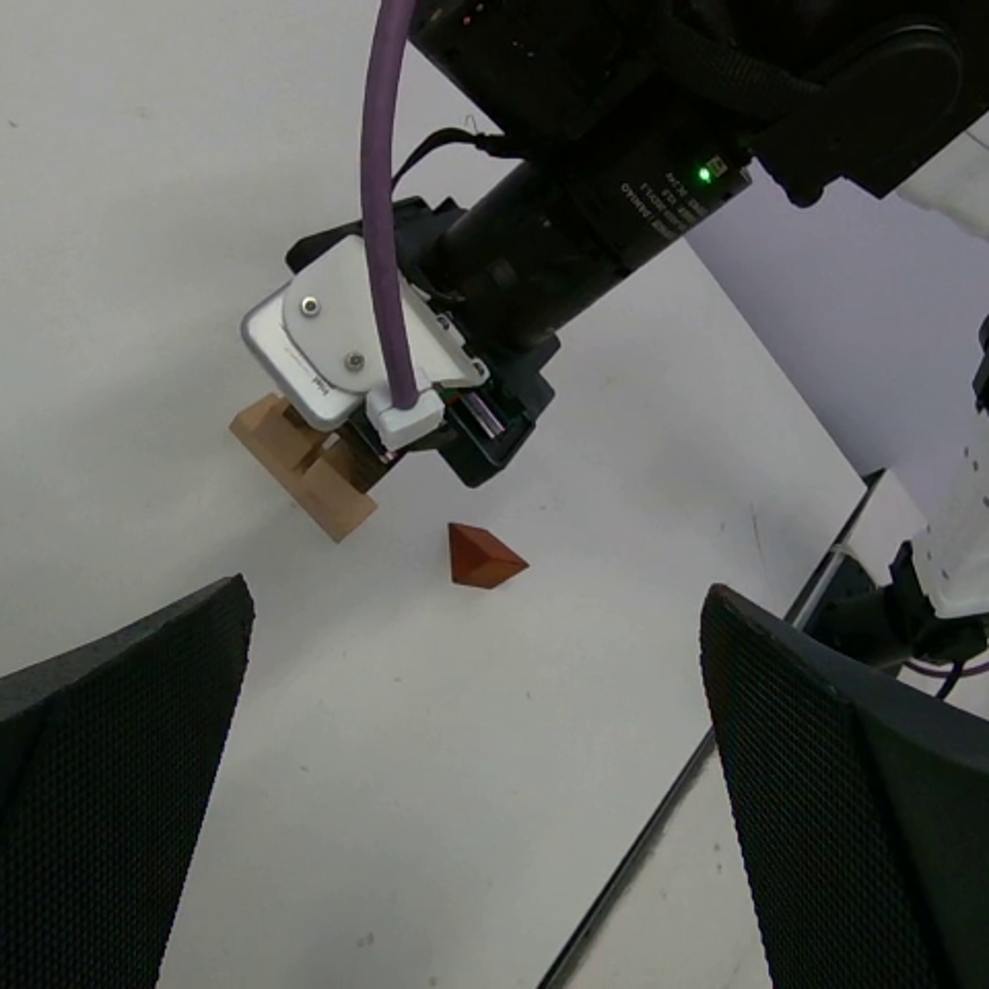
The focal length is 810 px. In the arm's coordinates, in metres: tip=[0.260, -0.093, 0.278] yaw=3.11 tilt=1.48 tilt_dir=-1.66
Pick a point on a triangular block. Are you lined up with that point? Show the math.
Triangular block: pixel (481, 559)
Where the gripper would land if lowered vertically: (140, 830)
Offset right in the picture ≈ 0.148 m
Offset up in the picture ≈ 0.167 m
Picture right, in the arm's axes = (cos(yaw), sin(yaw)) = (cos(3.11), sin(3.11)) = (-1.000, 0.032)
Picture up, in the arm's axes = (-sin(yaw), cos(yaw)) = (-0.032, -1.000)
Move = offset right · picture right + offset up · picture up = 0.148 · (-1.000, 0.032) + 0.167 · (-0.032, -1.000) = (-0.153, -0.162) m
New position = tip + move = (0.260, -0.093) + (-0.153, -0.162) = (0.107, -0.255) m
Length of the move = √((-0.153)² + (-0.162)²) = 0.223 m
Lined up (within 0.02 m)? 0.223 ≥ 0.02, so no
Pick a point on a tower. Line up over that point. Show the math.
Tower: pixel (301, 456)
Where the gripper would land if lowered vertically: (140, 830)
Offset right in the picture ≈ 0.029 m
Offset up in the picture ≈ 0.189 m
Picture right, in the arm's axes = (cos(yaw), sin(yaw)) = (cos(3.11), sin(3.11)) = (-1.000, 0.032)
Picture up, in the arm's axes = (-sin(yaw), cos(yaw)) = (-0.032, -1.000)
Move = offset right · picture right + offset up · picture up = 0.029 · (-1.000, 0.032) + 0.189 · (-0.032, -1.000) = (-0.035, -0.188) m
New position = tip + move = (0.260, -0.093) + (-0.035, -0.188) = (0.225, -0.281) m
Length of the move = √((-0.035)² + (-0.188)²) = 0.191 m
Already lined up (within 0.02 m)? 0.191 ≥ 0.02, so no
